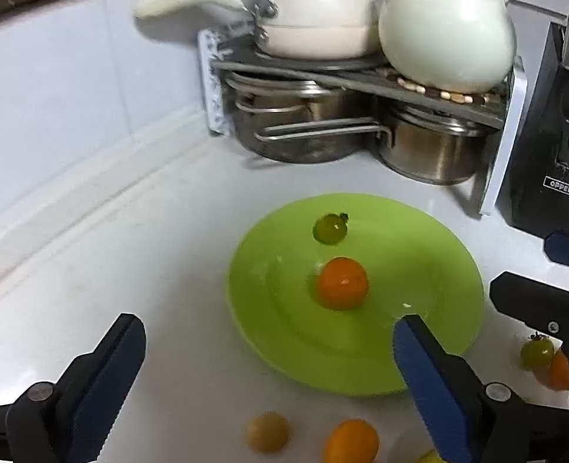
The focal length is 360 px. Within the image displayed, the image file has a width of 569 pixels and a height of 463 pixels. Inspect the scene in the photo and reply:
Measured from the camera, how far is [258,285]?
30.0cm

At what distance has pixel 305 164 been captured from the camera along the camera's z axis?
474 millimetres

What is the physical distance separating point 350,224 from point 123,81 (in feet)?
1.058

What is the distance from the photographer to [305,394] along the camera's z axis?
0.240 m

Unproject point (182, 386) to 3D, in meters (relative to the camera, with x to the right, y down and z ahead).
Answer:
(-0.075, 0.116, 0.245)

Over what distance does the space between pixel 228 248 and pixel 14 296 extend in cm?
24.2

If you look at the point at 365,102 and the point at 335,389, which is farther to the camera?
the point at 365,102

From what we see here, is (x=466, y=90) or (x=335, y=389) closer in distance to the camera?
(x=335, y=389)

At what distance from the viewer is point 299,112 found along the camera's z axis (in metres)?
0.409

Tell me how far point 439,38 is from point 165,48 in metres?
0.341

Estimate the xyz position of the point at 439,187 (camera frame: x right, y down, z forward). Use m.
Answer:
(0.198, -0.055, 0.431)

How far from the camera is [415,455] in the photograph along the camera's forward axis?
0.652 ft

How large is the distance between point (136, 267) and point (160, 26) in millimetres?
308

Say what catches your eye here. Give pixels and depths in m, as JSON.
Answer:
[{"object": "green plate", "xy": [421, 258], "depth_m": 0.327}, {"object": "orange citrus", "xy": [342, 291], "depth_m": 0.270}, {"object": "black knife block", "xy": [533, 160], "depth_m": 0.319}, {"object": "round white pot", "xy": [447, 28], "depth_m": 0.273}, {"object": "small green tomato", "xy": [330, 228], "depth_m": 0.345}, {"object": "corner rack", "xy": [362, 81], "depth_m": 0.360}]

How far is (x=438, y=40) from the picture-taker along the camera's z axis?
0.285 m

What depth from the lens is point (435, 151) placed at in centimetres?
40.1

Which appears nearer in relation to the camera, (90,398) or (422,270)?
(90,398)

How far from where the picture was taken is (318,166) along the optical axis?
470 mm
